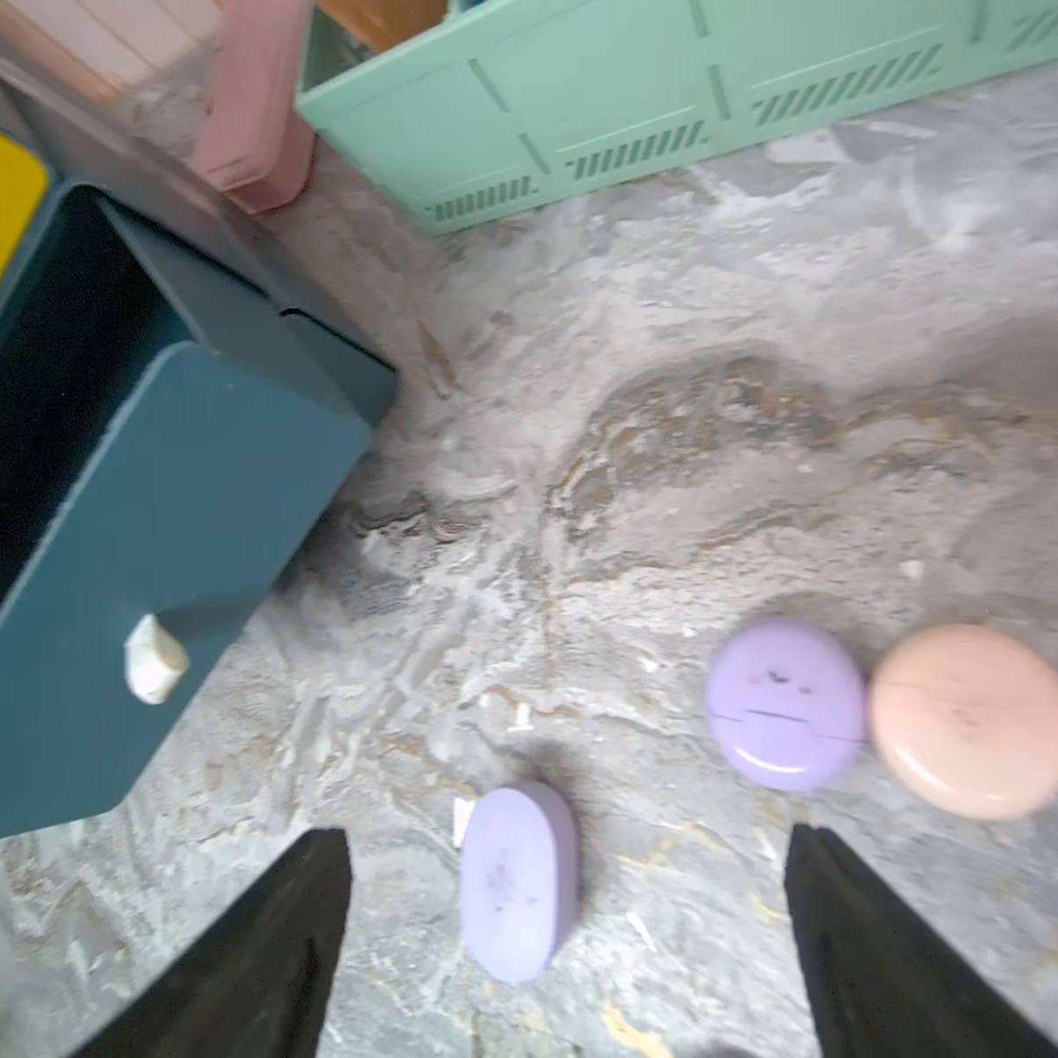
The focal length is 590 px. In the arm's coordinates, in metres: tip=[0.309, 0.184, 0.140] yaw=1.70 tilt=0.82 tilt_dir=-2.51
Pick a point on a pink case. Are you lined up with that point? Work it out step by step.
Pink case: pixel (256, 137)
Going straight down, the gripper lands at: (731, 768)
Gap right in the image ≈ -0.266 m
Gap up in the image ≈ 0.324 m
Image right, in the arm's axes = (cos(yaw), sin(yaw)) = (cos(1.70), sin(1.70)) = (-0.129, 0.992)
Image up, in the arm's axes = (-sin(yaw), cos(yaw)) = (-0.992, -0.129)
Move = gap right · image right + gap up · image up = -0.266 · (-0.129, 0.992) + 0.324 · (-0.992, -0.129) = (-0.287, -0.306) m
Goal = tip + move = (0.309, 0.184) + (-0.287, -0.306) = (0.022, -0.122) m
Length of the move = √((-0.287)² + (-0.306)²) = 0.420 m
Lined up (within 0.02 m)? 0.420 ≥ 0.02, so no
